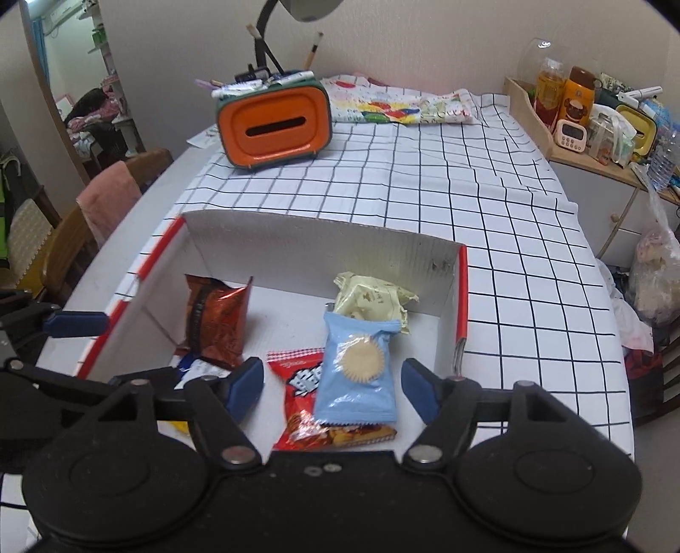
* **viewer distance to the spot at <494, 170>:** 489mm.
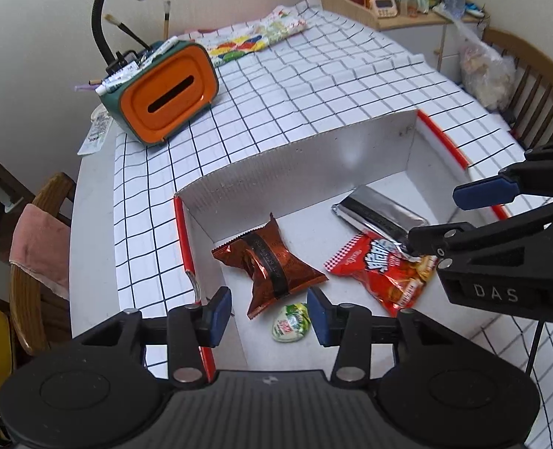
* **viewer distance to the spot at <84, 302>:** 339mm.
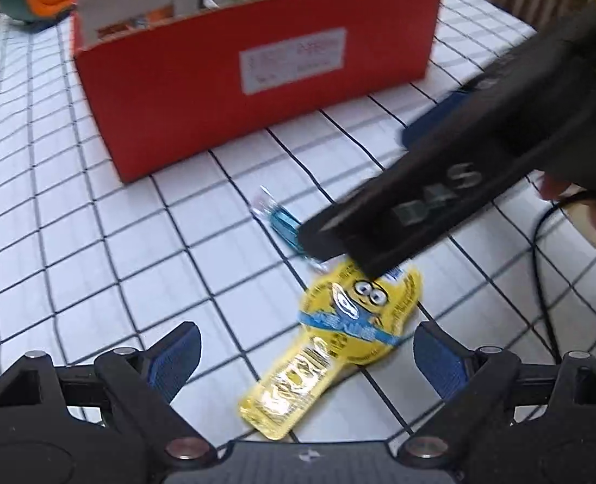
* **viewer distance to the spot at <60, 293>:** 224mm.
